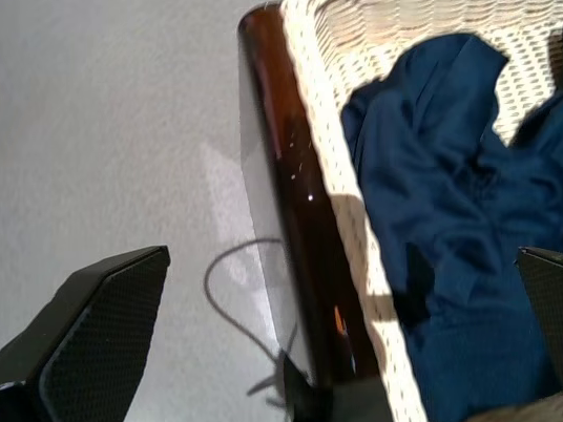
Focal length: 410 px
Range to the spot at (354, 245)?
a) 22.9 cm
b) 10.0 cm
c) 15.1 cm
a
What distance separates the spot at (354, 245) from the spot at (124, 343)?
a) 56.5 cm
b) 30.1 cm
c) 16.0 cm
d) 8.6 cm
c
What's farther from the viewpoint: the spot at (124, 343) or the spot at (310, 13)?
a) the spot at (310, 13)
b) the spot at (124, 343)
a
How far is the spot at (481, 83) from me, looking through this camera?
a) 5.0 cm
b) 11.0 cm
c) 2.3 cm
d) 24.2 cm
d
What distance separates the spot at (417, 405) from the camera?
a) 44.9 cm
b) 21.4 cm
b
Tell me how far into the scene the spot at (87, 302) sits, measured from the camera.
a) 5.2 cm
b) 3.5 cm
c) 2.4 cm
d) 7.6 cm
d
